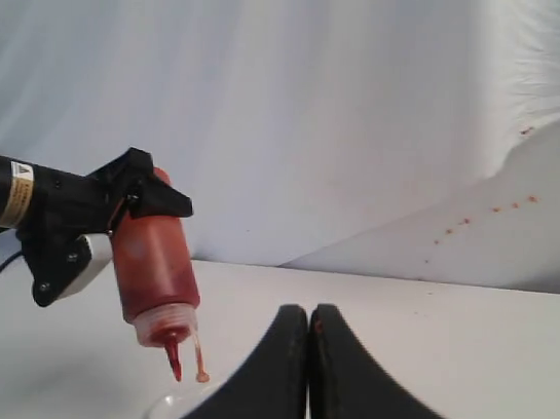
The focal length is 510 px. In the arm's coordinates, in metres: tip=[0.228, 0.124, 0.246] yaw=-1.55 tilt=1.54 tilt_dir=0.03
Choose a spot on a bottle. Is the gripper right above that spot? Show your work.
Bottle: at (155, 278)
Spot straight below the gripper: below the picture
Error right in the picture ≈ -0.146 m
Error up in the picture ≈ 0.304 m
Picture right, in the arm's axes = (cos(yaw), sin(yaw)) = (cos(-1.55), sin(-1.55)) = (0.021, -1.000)
Picture up, in the arm's axes = (-sin(yaw), cos(yaw)) = (1.000, 0.021)
Move = error right × picture right + error up × picture up = -0.146 × (0.021, -1.000) + 0.304 × (1.000, 0.021) = (0.301, 0.152) m
Target = tip + move = (0.228, 0.124) + (0.301, 0.152) = (0.529, 0.276) m
Length of the move = √(0.301² + 0.152²) = 0.337 m
Lined up (within 0.02 m)? 0.337 ≥ 0.02, so no
